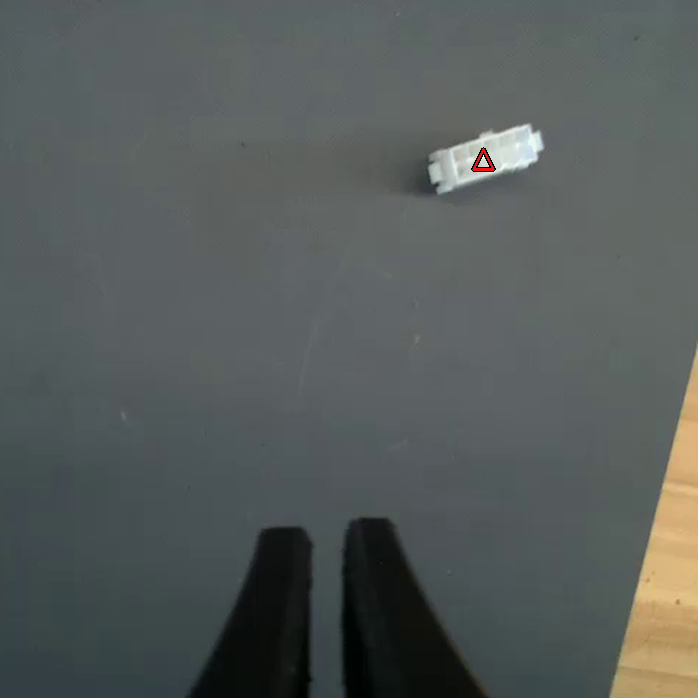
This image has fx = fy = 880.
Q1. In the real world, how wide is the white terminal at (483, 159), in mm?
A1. 11 mm

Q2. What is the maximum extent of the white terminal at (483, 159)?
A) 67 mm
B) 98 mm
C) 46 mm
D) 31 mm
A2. D)

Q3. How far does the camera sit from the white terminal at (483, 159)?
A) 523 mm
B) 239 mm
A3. B)

